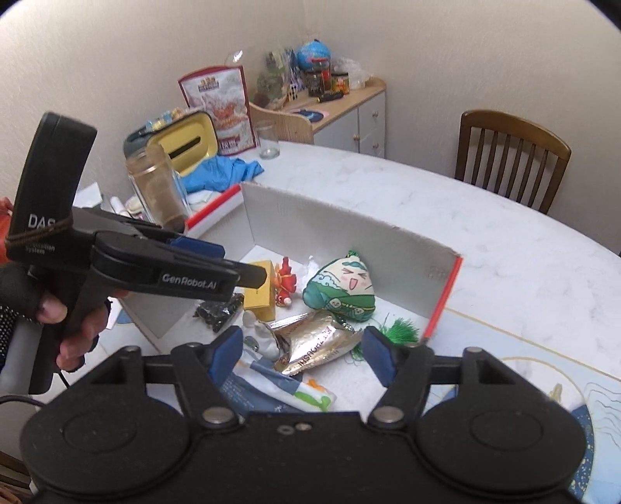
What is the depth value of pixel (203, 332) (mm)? It's 329 millimetres away.
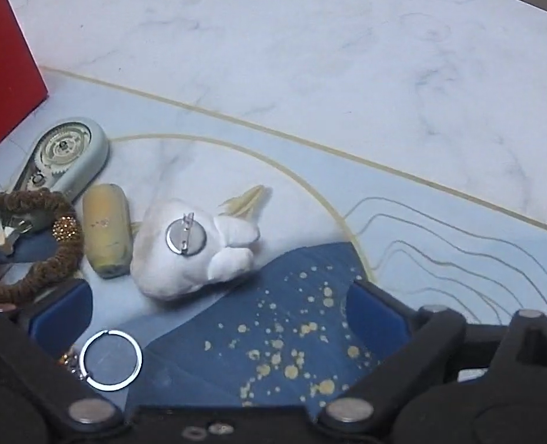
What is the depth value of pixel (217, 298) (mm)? It's 200 millimetres away.
